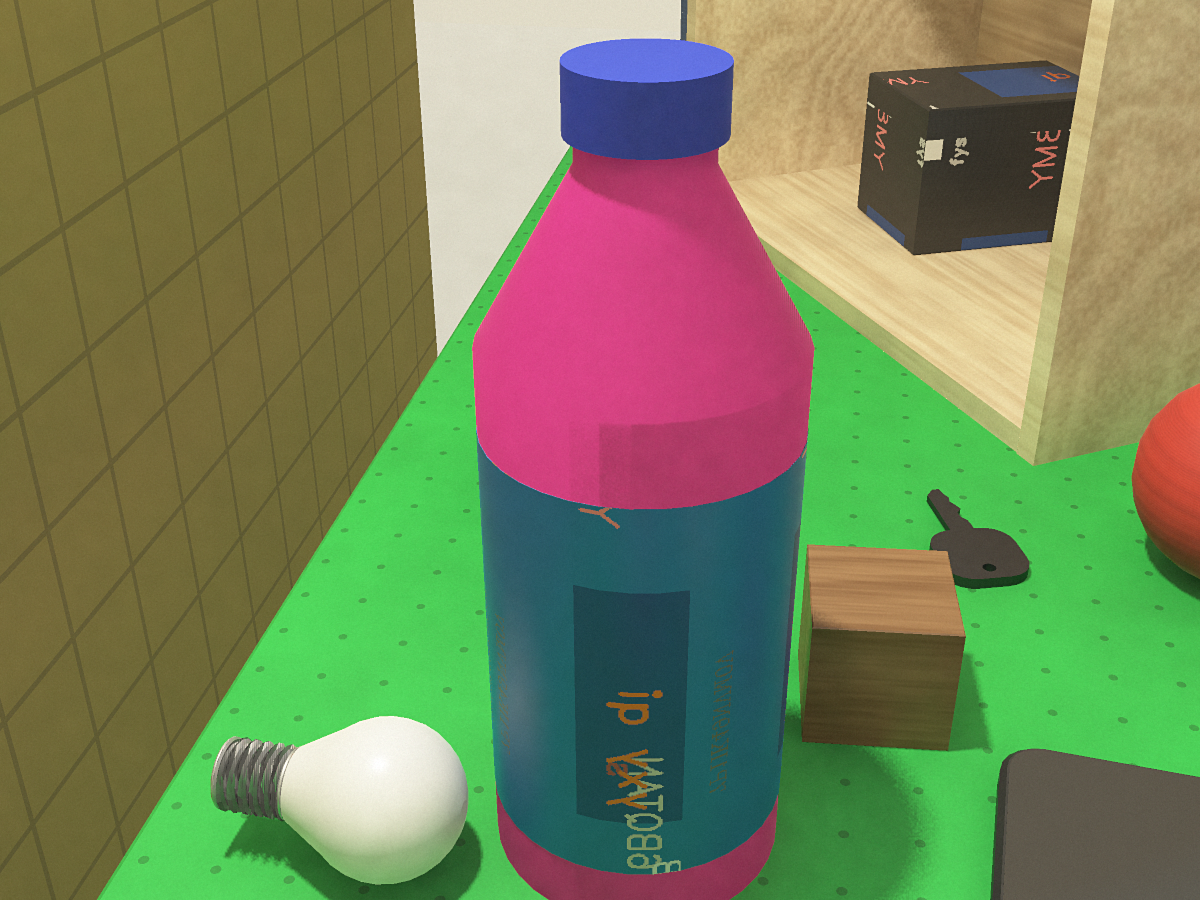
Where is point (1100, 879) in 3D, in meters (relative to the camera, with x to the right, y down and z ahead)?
(0.107, 0.092, 0.299)

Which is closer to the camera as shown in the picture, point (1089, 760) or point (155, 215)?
point (1089, 760)

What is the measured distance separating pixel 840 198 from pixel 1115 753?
379 millimetres

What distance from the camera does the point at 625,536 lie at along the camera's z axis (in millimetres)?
250

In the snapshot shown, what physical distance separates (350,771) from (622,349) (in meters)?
0.115

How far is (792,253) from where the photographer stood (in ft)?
1.996

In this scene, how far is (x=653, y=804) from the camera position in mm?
282

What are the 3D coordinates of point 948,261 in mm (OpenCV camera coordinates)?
(150, -81, 600)

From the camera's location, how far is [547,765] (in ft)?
0.934

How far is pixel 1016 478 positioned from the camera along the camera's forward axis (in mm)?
460

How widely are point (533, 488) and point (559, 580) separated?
0.019 meters

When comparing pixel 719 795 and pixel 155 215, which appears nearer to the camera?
pixel 719 795

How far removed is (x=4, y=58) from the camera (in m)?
0.412

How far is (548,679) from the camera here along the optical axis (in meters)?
0.273

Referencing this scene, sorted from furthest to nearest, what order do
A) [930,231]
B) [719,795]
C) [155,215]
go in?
1. [930,231]
2. [155,215]
3. [719,795]

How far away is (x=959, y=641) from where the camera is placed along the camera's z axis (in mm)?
329

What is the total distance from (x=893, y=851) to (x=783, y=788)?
0.100ft
